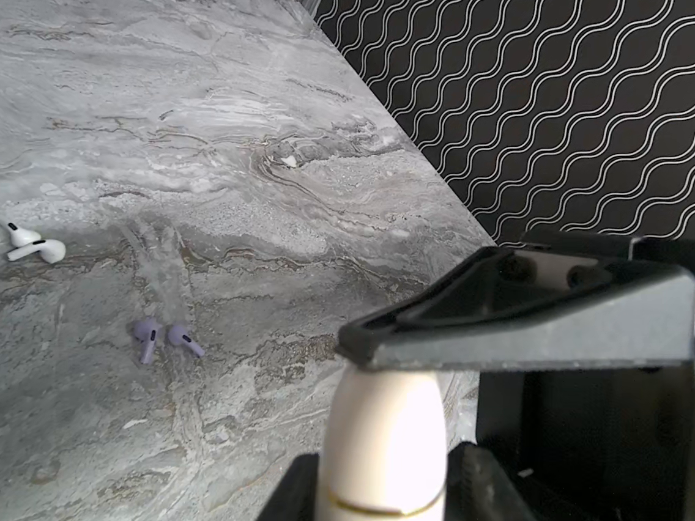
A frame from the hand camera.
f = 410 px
Prompt: With x counting up from the image's left edge, would assigning the white earbud at (48, 249)'s x to the lilac earbud at (179, 336) by mistake give an x that is too small or too large?
Response: too small

Prompt: If this photo were mirrored left to right, would the lilac earbud at (179, 336) end up on the left half?
Response: no

